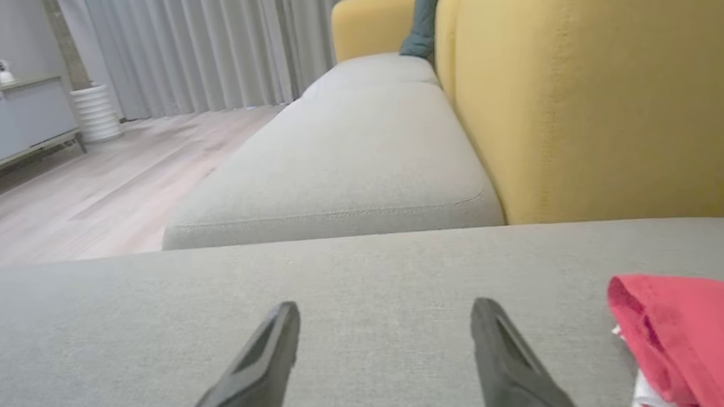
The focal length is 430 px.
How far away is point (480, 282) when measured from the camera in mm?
350

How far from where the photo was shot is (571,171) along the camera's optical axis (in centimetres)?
55.0

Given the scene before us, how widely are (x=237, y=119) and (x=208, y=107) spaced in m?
0.723

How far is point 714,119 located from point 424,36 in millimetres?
2035

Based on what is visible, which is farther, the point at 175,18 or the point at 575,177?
the point at 175,18

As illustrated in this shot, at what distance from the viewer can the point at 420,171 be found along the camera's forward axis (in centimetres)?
71.9

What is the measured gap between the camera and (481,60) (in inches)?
37.72

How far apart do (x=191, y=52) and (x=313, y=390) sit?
4.101 meters

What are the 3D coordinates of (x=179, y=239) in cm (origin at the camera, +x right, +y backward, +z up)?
(-29.2, -69.4, -5.9)

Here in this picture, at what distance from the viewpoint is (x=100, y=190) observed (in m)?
2.152

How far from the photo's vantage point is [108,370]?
12.08 inches

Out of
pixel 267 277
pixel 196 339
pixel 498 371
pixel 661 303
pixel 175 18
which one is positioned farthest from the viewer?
pixel 175 18

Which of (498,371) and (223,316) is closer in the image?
(498,371)

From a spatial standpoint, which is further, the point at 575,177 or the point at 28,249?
the point at 28,249

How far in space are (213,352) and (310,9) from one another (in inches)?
147.80

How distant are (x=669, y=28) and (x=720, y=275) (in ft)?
0.942

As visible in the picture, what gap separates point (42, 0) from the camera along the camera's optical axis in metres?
3.186

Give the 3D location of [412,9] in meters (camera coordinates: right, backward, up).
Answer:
(0.294, -2.648, 1.100)

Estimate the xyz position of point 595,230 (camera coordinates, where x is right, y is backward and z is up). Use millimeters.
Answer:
(241, -432, -27)

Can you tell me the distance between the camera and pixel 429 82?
67.05 inches

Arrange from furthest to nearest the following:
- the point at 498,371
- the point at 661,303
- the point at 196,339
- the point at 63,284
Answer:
the point at 63,284, the point at 196,339, the point at 661,303, the point at 498,371

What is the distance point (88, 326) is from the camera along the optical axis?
1.203 ft

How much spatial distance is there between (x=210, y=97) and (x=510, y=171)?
3.765 metres
